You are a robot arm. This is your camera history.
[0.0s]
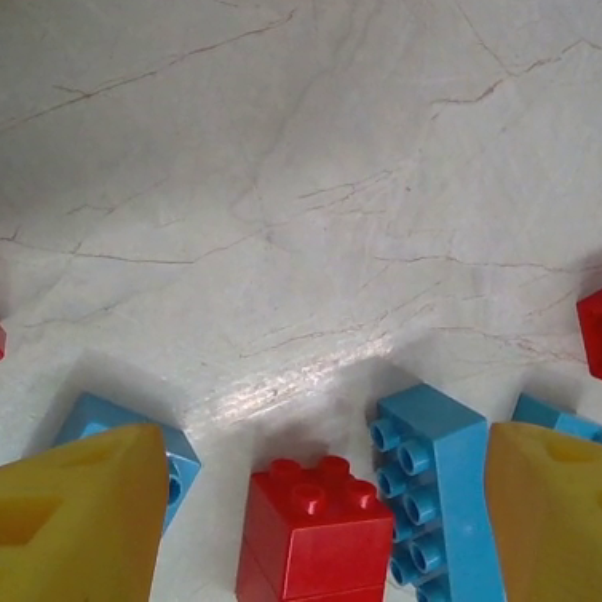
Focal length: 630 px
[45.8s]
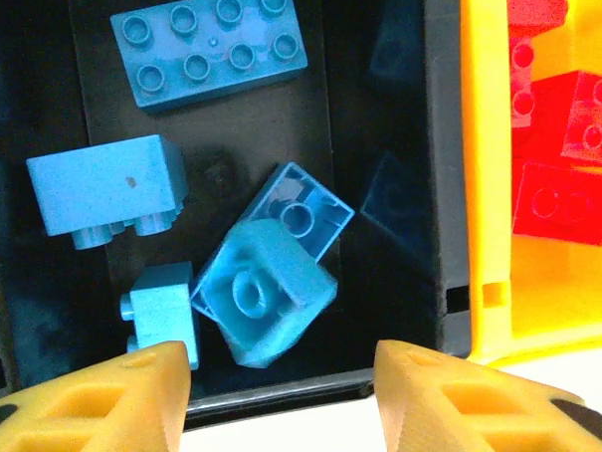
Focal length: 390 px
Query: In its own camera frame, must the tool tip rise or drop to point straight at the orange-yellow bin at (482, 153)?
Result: up
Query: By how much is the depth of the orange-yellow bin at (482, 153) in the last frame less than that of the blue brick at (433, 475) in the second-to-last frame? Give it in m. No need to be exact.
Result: 0.08m
